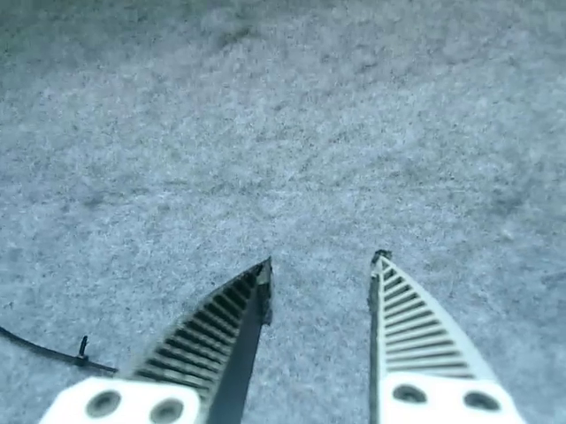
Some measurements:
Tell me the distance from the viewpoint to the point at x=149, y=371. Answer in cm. About 8.4 cm
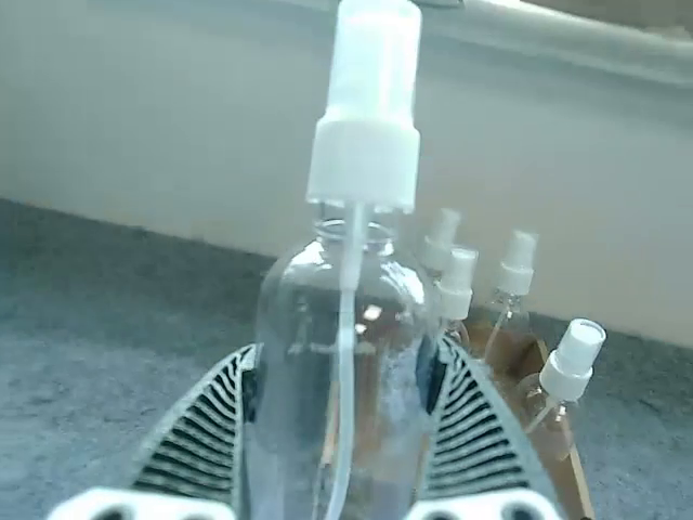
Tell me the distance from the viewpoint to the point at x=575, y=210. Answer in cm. About 43.9 cm
